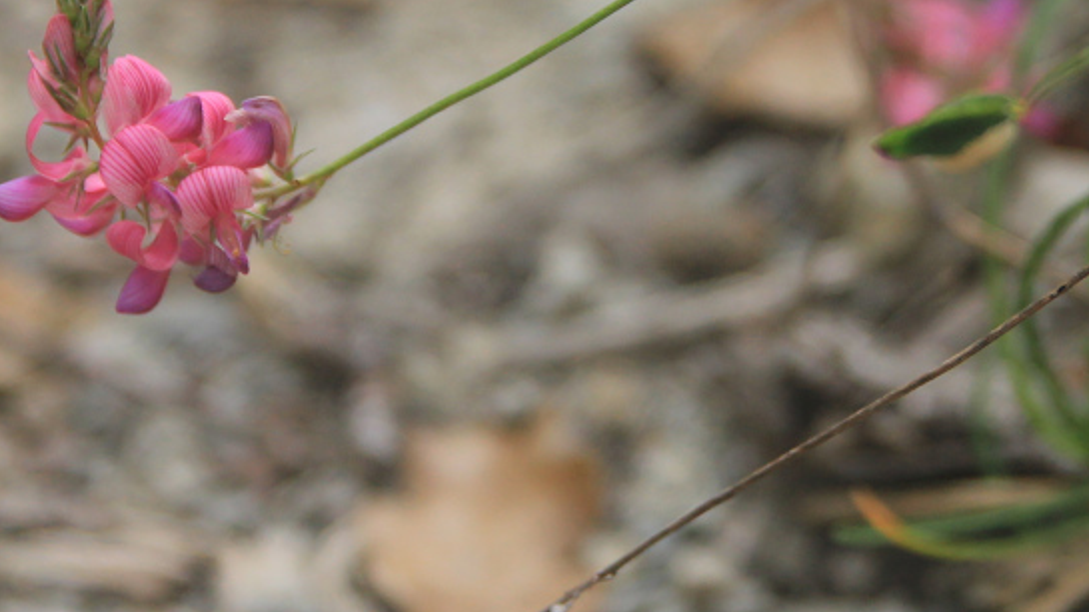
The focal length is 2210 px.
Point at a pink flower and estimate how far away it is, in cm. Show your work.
Position in the image: (948, 51)
Endpoints: (886, 63), (1018, 41)
Span in pixels = sqrt((1018 - 886)^2 + (63 - 41)^2) = 134 px
Actual span: about 2.3 cm
Depth = focal length * actual span / span in pixels = 2210 * 2.3 / 134 = 37.9 cm
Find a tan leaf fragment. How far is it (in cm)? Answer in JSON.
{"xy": [478, 533], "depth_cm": 35.3}
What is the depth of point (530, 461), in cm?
36.5
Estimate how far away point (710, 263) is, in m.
0.39
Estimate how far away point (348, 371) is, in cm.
38.1
